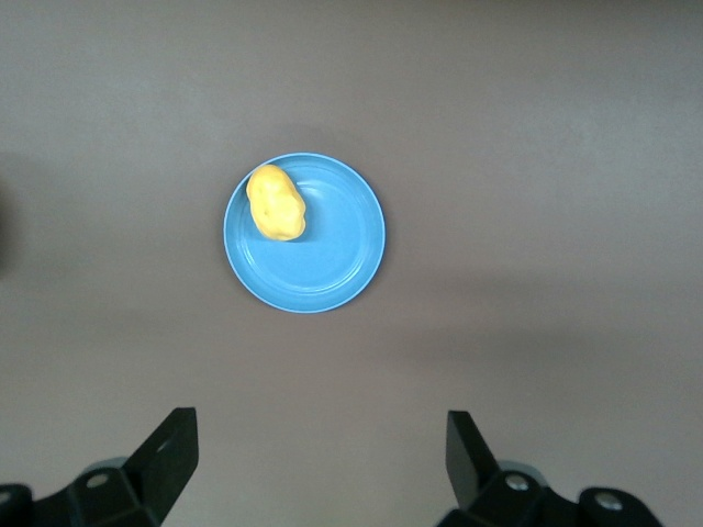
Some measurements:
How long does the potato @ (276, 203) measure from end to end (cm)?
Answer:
approximately 9.1 cm
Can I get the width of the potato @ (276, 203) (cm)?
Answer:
approximately 6.2 cm
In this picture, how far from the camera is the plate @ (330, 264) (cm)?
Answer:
approximately 54.0 cm
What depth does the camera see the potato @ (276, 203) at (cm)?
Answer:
approximately 48.3 cm
